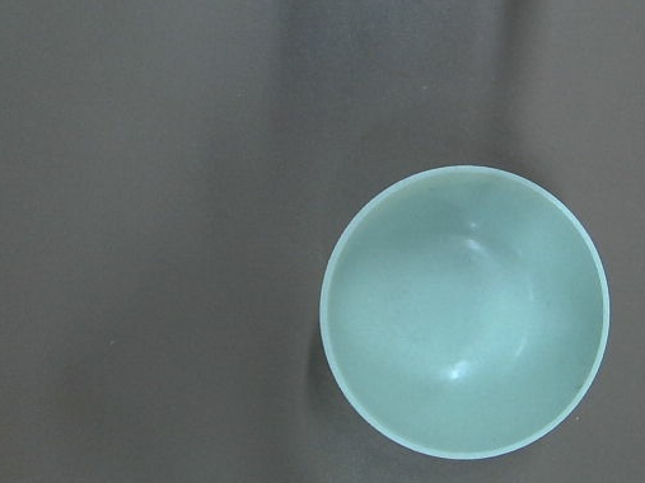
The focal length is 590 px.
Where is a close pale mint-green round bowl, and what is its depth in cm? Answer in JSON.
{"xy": [466, 295], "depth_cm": 32.4}
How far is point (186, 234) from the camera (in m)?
0.319
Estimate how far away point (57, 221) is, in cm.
31.4
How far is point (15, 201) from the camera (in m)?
0.313
